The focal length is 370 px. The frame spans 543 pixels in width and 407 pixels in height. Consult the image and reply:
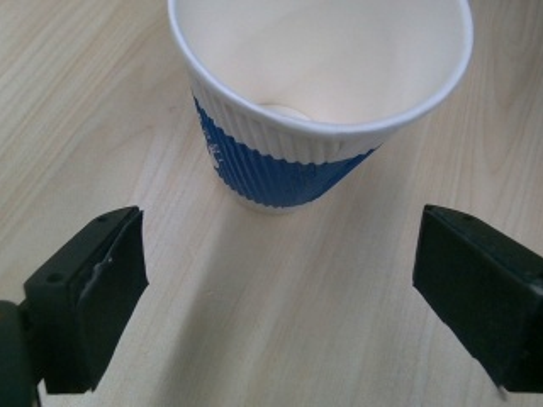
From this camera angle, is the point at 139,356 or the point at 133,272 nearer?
the point at 133,272

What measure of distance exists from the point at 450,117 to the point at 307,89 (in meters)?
0.085

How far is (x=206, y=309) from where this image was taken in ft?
0.501

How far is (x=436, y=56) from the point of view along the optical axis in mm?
108

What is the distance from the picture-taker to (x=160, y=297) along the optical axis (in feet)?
0.498

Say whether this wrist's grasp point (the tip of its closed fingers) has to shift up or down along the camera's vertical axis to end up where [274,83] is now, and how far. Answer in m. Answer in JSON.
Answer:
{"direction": "up", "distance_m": 0.064}

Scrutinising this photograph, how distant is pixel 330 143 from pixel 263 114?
19 millimetres

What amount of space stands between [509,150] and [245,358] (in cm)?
17.2

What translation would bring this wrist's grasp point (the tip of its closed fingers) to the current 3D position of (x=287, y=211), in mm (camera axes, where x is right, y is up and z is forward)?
(6, 4, 58)

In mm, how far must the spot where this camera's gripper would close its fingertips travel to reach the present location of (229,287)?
56

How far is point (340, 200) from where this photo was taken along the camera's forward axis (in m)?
0.178

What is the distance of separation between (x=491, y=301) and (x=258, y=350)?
0.325 ft

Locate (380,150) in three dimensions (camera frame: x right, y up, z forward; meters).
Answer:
(0.055, 0.027, 0.191)

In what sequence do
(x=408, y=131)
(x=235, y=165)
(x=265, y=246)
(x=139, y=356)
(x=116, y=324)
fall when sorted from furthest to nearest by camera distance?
(x=408, y=131), (x=265, y=246), (x=139, y=356), (x=235, y=165), (x=116, y=324)

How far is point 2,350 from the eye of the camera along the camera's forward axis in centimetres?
5.2

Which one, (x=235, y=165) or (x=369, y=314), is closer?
(x=235, y=165)

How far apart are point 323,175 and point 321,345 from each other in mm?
79

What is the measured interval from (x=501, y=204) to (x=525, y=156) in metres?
0.034

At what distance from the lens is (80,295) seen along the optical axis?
0.063 meters

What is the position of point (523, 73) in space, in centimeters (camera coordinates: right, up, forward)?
(14.5, 7.5, 22.3)

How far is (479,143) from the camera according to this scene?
201mm

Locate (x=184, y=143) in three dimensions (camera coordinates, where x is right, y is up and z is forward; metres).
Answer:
(-0.043, 0.029, 0.177)

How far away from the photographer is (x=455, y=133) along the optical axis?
0.201 metres

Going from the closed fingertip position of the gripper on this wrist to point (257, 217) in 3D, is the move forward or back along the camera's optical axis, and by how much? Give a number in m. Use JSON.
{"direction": "forward", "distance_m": 0.055}

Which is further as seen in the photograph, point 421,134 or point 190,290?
point 421,134

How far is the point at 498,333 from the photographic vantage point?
7.3cm

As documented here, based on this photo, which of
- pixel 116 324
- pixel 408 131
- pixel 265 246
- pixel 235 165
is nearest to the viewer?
pixel 116 324
